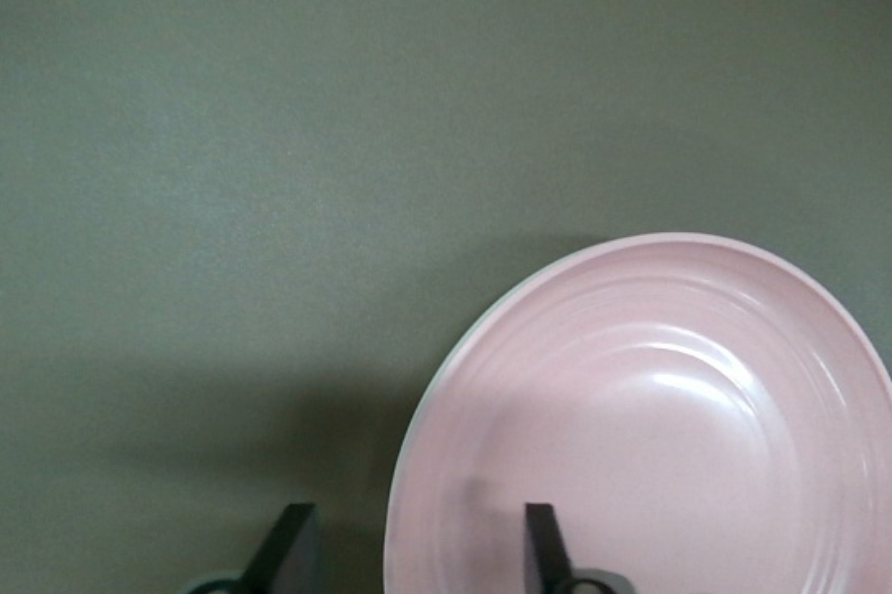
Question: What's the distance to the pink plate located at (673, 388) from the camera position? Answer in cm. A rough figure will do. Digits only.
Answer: 24

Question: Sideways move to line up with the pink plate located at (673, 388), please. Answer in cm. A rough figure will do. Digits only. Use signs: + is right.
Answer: 9

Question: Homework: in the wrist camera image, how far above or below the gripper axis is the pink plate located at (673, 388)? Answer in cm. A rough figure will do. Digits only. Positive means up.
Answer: 2

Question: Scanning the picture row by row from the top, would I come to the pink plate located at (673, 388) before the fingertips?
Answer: yes

